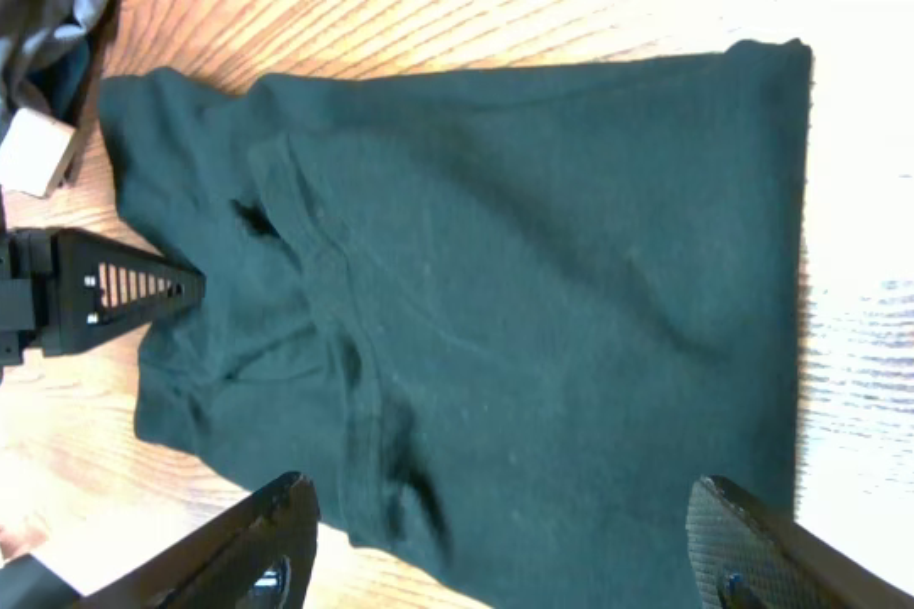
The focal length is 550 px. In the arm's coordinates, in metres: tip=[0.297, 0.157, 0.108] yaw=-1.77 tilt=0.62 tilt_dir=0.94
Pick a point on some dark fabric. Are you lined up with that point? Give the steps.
Dark fabric: at (484, 339)
Where the gripper would land if lowered straight down: (680, 355)
Offset right in the picture ≈ -0.078 m
Offset up in the picture ≈ -0.004 m
Picture right, in the arm's axes = (cos(yaw), sin(yaw)) = (cos(-1.77), sin(-1.77)) = (-0.198, -0.980)
Picture up, in the arm's axes = (-sin(yaw), cos(yaw)) = (0.980, -0.198)
Move = offset right × picture right + offset up × picture up = -0.078 × (-0.198, -0.980) + (-0.004) × (0.980, -0.198) = (0.012, 0.077) m
New position = tip + move = (0.297, 0.157) + (0.012, 0.077) = (0.309, 0.234) m
Length of the move = √(0.012² + 0.077²) = 0.078 m
Lined up (within 0.02 m)? 0.078 ≥ 0.02, so no
